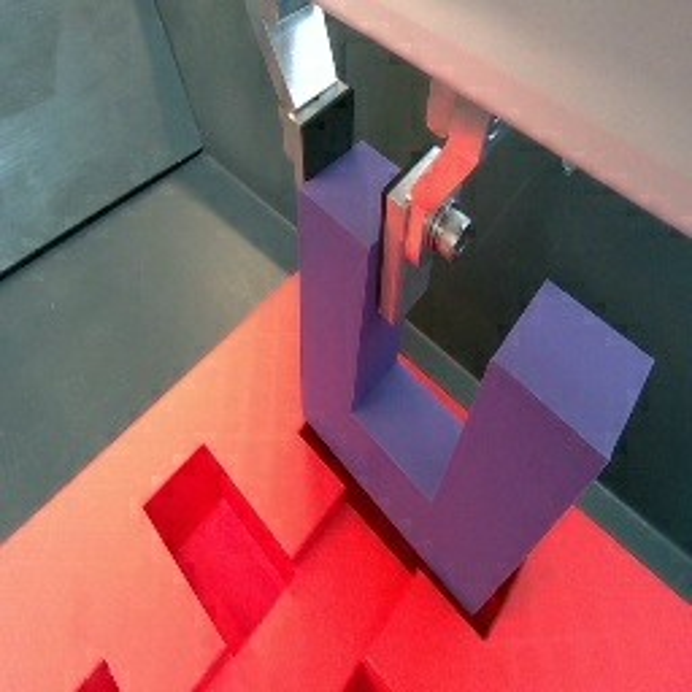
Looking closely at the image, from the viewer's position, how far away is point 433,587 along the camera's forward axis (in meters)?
0.170

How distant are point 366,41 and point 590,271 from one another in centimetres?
17.2

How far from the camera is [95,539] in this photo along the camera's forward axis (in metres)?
0.180

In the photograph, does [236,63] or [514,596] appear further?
[236,63]

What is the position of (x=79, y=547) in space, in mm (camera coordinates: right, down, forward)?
(-111, 65, 178)

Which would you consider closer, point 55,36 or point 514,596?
point 514,596

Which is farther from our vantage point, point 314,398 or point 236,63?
point 236,63

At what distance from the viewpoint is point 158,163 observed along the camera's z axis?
0.400 meters

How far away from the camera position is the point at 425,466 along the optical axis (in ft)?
0.566

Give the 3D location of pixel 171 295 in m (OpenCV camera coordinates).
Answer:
(-0.129, -0.029, 0.325)

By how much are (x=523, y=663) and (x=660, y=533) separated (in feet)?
0.442

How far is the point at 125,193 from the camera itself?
0.384 meters

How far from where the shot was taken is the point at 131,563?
175mm

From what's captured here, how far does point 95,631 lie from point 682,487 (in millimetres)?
283

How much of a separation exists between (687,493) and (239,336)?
248 millimetres

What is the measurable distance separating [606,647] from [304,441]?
13.7 cm

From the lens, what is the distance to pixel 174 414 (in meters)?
0.211

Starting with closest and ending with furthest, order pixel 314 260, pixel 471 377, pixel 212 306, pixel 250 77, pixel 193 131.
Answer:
pixel 314 260 < pixel 471 377 < pixel 212 306 < pixel 250 77 < pixel 193 131

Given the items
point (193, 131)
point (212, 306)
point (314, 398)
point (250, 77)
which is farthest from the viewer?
point (193, 131)

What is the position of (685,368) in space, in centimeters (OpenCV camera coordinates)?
(17.1, 0.9, 20.6)

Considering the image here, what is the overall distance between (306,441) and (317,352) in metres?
0.047

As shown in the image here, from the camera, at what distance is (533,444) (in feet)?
0.364

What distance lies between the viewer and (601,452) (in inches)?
3.78
